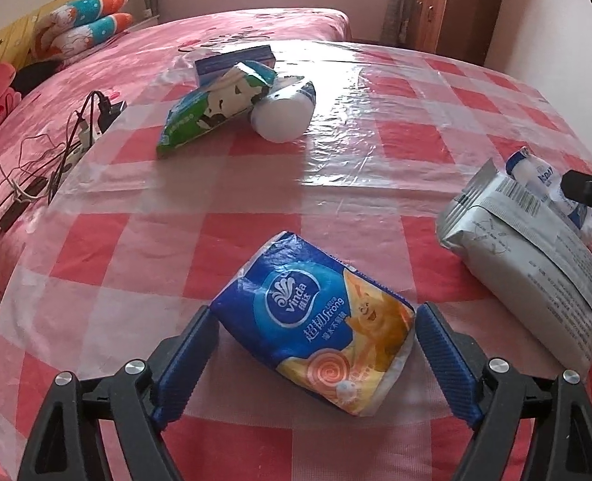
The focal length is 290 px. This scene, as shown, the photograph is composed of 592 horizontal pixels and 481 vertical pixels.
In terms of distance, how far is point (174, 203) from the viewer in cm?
16.9

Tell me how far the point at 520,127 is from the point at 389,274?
0.270 meters

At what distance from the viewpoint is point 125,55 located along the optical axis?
822mm

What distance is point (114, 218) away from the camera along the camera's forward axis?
6.48 inches

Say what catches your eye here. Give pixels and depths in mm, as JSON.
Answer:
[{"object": "checked tablecloth", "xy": [367, 189], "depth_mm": 169}, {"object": "bed", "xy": [247, 29], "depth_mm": 812}, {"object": "blue tissue pack", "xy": [316, 323], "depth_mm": 101}]

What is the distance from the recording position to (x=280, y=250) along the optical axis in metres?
0.120

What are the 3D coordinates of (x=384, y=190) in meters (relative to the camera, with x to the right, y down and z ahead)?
(0.055, -0.031, 0.169)

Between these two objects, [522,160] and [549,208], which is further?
[522,160]

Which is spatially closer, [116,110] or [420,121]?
[420,121]

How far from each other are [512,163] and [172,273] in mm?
241

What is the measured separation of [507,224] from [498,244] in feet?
0.058

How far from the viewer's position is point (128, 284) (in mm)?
135

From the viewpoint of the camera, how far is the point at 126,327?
0.121m

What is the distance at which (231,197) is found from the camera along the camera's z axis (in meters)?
0.170

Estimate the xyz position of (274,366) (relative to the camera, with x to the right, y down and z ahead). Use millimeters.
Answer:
(-9, 47, 99)

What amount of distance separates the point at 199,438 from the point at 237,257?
0.297 ft

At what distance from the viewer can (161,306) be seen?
128mm

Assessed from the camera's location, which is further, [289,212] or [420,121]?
[420,121]
